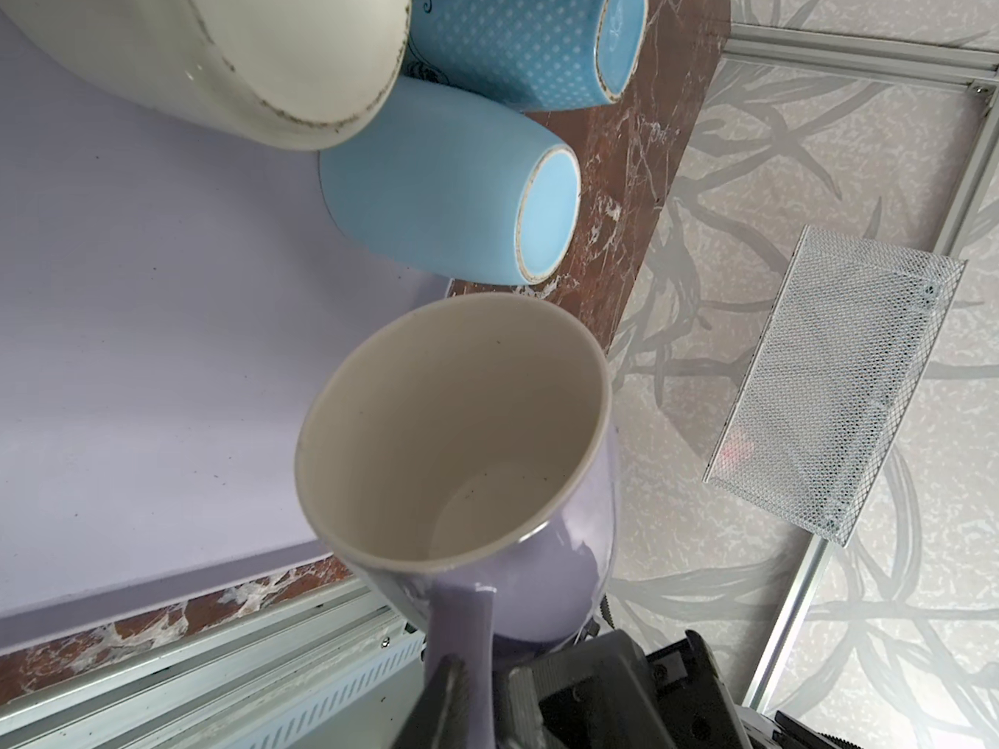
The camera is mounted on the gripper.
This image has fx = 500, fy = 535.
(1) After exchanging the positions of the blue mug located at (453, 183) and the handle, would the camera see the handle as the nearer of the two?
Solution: no
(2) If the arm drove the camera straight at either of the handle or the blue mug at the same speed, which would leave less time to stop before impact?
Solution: the handle
